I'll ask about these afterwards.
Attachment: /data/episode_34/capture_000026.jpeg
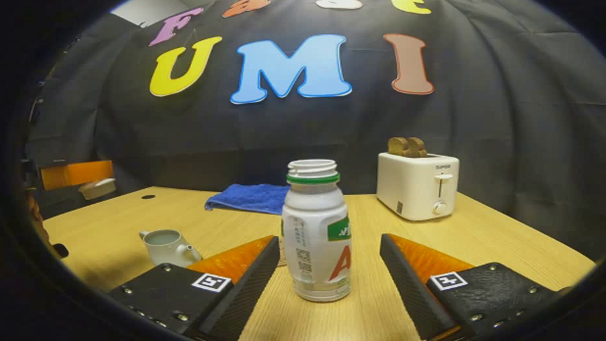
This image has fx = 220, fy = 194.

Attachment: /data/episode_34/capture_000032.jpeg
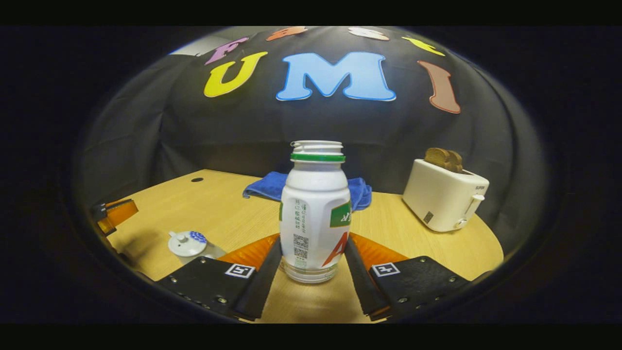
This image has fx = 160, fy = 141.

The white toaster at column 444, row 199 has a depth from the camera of 220 mm.
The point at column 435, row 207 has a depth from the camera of 245 mm.
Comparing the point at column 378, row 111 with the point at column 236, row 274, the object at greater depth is the point at column 378, row 111.
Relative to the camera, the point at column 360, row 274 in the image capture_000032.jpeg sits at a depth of 82 mm.
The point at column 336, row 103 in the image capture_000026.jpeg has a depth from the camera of 565 mm.
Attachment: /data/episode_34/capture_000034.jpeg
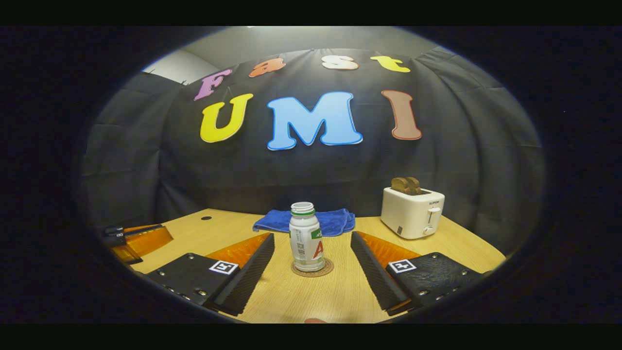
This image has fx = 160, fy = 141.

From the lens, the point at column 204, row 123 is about 647 mm away.
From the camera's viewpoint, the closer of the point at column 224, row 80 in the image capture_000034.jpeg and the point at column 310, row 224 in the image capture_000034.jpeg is the point at column 310, row 224 in the image capture_000034.jpeg.
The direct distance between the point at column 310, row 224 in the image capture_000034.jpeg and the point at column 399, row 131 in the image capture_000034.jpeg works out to 520 mm.
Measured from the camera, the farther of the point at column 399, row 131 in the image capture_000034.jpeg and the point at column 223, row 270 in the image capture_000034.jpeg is the point at column 399, row 131 in the image capture_000034.jpeg.
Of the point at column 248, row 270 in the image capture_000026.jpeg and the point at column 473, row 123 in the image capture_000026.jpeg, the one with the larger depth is the point at column 473, row 123 in the image capture_000026.jpeg.
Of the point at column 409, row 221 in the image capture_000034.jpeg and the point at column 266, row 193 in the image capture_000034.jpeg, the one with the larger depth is the point at column 266, row 193 in the image capture_000034.jpeg.
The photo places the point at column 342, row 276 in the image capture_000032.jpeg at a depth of 171 mm.
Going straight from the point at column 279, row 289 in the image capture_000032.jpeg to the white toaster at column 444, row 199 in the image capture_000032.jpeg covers 320 mm.
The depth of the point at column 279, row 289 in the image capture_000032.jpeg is 148 mm.
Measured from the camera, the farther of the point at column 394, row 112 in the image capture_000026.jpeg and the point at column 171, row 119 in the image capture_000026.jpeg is the point at column 171, row 119 in the image capture_000026.jpeg.
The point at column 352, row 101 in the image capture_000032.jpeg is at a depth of 385 mm.
